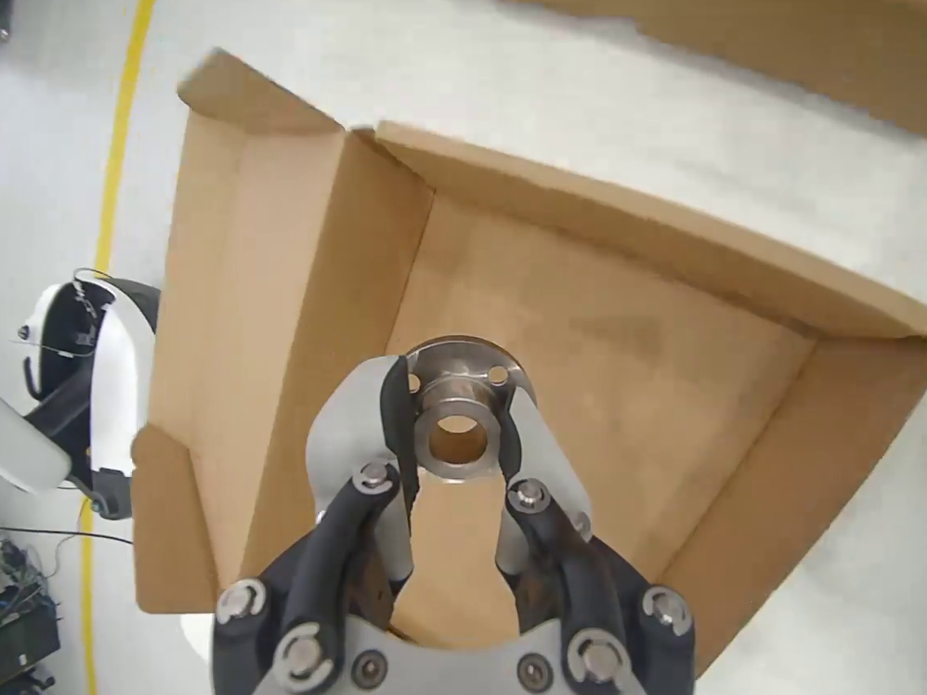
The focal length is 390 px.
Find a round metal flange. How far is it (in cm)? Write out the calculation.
Location: (466, 376)
Endpoints: (467, 337), (480, 473)
Span in pixels = √((480 − 467)² + (473 − 337)²) = 137 px
True span ≈ 4.4 cm
Depth = focal length × true span / span in pixels = 390 × 4.4 / 137 = 12.5 cm
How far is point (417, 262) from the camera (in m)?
0.229
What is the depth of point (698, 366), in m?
0.184
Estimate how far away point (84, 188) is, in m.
1.400
